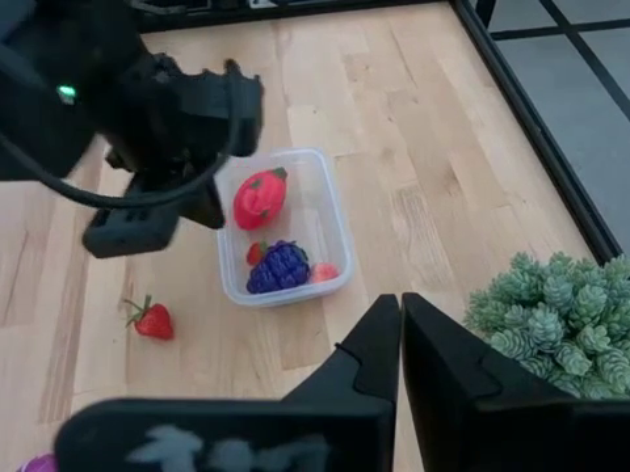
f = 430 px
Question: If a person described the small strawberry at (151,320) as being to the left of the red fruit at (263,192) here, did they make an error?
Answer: no

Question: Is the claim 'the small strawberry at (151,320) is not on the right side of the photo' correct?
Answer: yes

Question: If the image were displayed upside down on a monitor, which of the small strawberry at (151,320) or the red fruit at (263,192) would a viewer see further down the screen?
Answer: the red fruit

